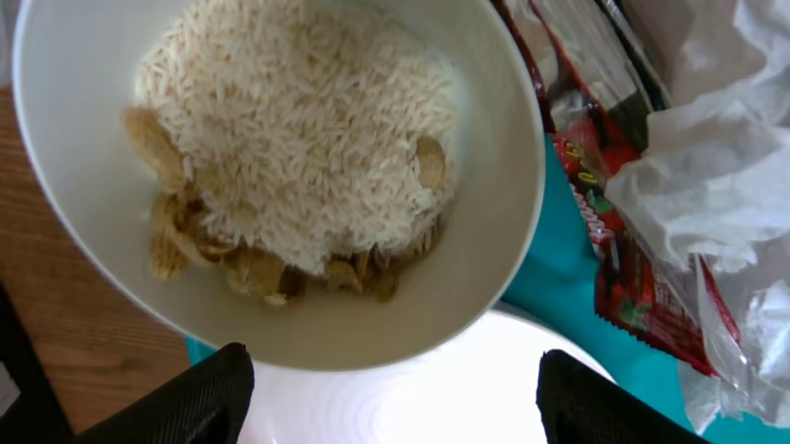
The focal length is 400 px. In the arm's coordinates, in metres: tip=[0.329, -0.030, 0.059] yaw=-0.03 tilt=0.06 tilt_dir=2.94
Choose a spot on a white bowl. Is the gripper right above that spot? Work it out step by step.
White bowl: at (83, 42)
Where the gripper would land: (401, 273)
Gap right in the image ~ -0.072 m
Gap up in the image ~ 0.069 m
Image right, in the arm's axes = (cos(yaw), sin(yaw)) = (cos(-0.03), sin(-0.03)) = (1.000, -0.030)
Image up, in the arm's axes = (-sin(yaw), cos(yaw)) = (0.030, 1.000)
Move = gap right * image right + gap up * image up = -0.072 * (1.000, -0.030) + 0.069 * (0.030, 1.000) = (-0.070, 0.071) m
New position = tip + move = (0.329, -0.030) + (-0.070, 0.071) = (0.259, 0.041) m
Length of the move = sqrt((-0.070)**2 + 0.071**2) = 0.100 m
Lined up (within 0.02 m)? 0.100 >= 0.02, so no
